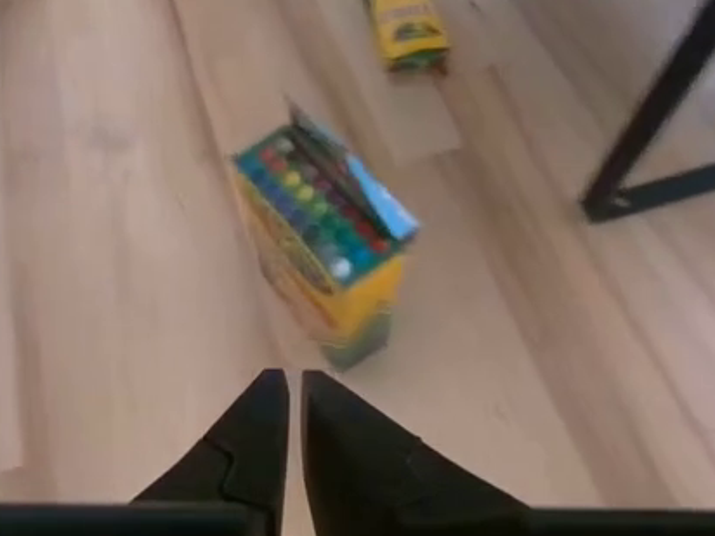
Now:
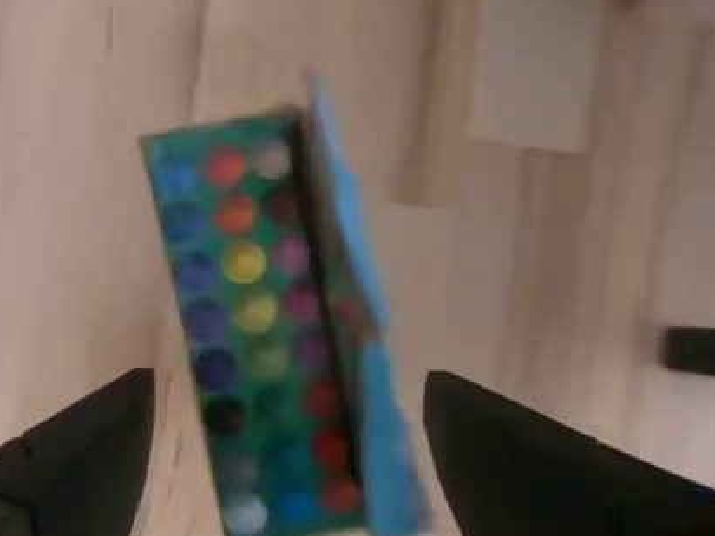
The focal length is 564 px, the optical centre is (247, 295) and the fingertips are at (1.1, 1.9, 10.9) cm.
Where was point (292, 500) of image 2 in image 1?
[358, 253]
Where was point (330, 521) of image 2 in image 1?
[380, 257]
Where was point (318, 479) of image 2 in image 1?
[365, 241]
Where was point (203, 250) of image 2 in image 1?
[272, 180]
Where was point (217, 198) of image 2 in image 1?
[269, 158]
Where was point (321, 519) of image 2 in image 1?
[375, 257]
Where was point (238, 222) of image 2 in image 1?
[281, 166]
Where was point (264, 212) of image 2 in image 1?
[290, 160]
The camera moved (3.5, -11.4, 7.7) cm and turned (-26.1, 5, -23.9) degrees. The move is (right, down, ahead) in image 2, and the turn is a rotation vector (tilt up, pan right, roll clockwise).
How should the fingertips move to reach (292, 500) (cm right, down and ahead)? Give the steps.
Match in image 1: (358, 253)
Lens distortion: small
Without the rotation = (358, 253) rotated by (26.1, -5, 23.9) degrees = (385, 24)
Parallax in y = 24 − 500 = -476 px
Pixels from centre = 24 − 295 = -271 px
Depth = (focal length × move down − pixels from centre × move ahead) / parallax = (564 × (-11.4) − (-271) × 7.7) / (-476) = (-6429.6 − (-2086.7)) / (-476) = -4342.9 / (-476) = 9.1 cm
Right of the camera = (x − centre x) × depth / focal length = (292 − 247) × 9.1 / 564 = 0.7 cm
Down from the camera = (y − centre y) × depth / focal length = (500 − 295) × 9.1 / 564 = 3.3 cm
From the fingertips = (right, down, depth) − fingertips = (0.7, 3.3, 9.1) − (1.1, 1.9, 10.9) = (-0.4, 1.4, -1.8) cm
Between the fingers? yes
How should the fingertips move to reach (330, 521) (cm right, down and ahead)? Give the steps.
Match in image 1: (380, 257)
Lens distortion: small
Without the rotation = (380, 257) rotated by (26.1, -5, 23.9) degrees = (404, 40)
Parallax in y = 40 − 521 = -481 px
Pixels from centre = 40 − 295 = -255 px
Depth = (focal length × move down − pixels from centre × move ahead) / parallax = (564 × (-11.4) − (-255) × 7.7) / (-481) = (-6429.6 − (-1963.5)) / (-481) = -4466.1 / (-481) = 9.3 cm
Right of the camera = (x − centre x) × depth / focal length = (330 − 247) × 9.3 / 564 = 1.4 cm
Down from the camera = (y − centre y) × depth / focal length = (521 − 295) × 9.3 / 564 = 3.7 cm
From the fingertips = (right, down, depth) − fingertips = (1.4, 3.7, 9.3) − (1.1, 1.9, 10.9) = (0.3, 1.8, -1.6) cm
Between the fingers? maybe
